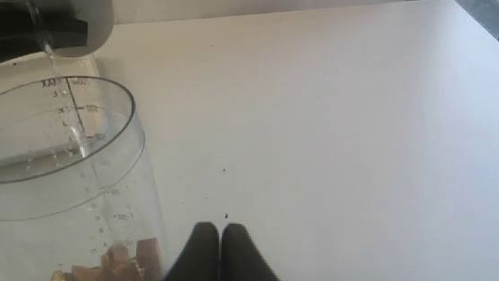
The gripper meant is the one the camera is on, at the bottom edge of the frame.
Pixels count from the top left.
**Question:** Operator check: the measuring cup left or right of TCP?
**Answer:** left

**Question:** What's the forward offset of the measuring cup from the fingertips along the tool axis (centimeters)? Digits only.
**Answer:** 8.3

